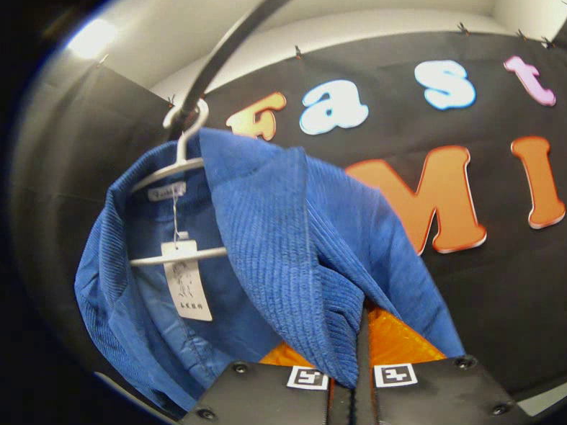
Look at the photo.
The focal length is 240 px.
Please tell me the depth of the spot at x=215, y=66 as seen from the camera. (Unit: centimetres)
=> 16.7 cm
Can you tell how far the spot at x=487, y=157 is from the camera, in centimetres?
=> 43.2 cm
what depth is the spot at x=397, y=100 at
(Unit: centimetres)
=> 58.8 cm
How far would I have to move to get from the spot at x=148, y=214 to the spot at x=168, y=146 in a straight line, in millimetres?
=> 88 mm
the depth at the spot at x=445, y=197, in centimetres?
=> 48.6 cm
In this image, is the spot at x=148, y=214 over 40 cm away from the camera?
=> no
